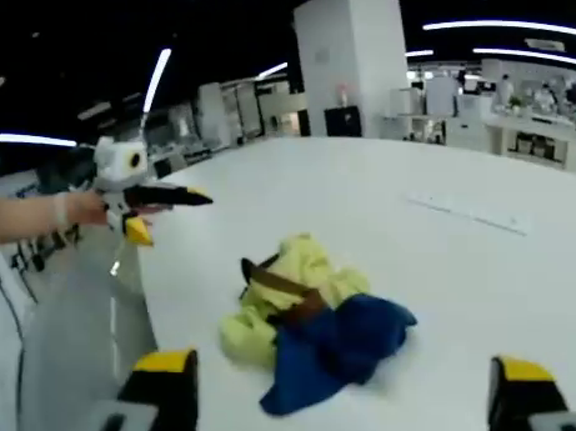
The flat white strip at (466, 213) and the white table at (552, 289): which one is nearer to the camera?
white table
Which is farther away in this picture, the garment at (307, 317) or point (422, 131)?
point (422, 131)
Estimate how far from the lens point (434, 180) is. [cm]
63.2
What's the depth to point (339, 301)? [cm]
28.4
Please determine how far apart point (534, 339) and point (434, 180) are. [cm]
53.9
